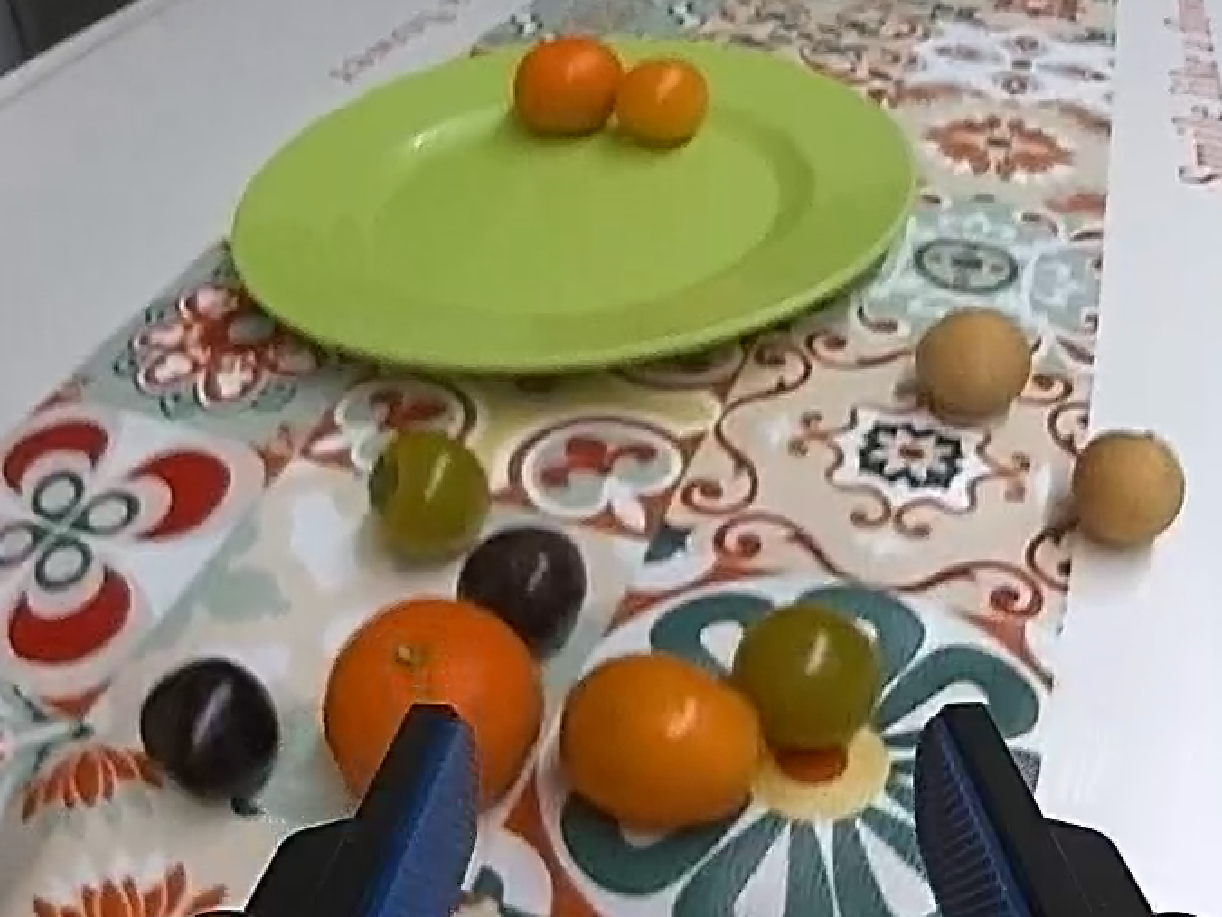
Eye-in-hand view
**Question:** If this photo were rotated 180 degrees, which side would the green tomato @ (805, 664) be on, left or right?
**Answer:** Left.

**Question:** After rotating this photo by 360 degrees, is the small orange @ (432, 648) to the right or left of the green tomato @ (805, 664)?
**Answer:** Left.

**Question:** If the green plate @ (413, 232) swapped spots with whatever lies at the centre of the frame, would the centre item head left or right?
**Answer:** Left.

